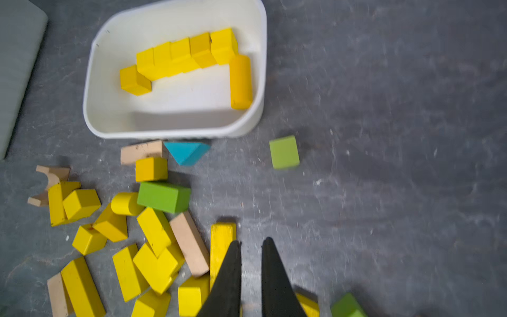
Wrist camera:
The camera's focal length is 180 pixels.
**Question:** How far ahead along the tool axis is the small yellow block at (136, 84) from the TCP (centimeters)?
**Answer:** Roughly 21.8 centimeters.

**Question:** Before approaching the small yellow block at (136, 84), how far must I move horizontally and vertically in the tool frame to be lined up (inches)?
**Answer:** Go 6.8 inches to the left and 2.2 inches up.

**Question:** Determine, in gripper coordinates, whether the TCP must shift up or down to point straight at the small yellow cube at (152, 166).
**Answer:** In the tool frame, the vertical direction toward the small yellow cube at (152, 166) is down.

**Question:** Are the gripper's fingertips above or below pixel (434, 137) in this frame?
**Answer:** The gripper's fingertips appear below pixel (434, 137) in the frame.

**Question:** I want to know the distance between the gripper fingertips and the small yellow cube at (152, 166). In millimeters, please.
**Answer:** I estimate 202 millimeters.

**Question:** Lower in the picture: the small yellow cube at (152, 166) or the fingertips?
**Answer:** The fingertips are lower in the picture.

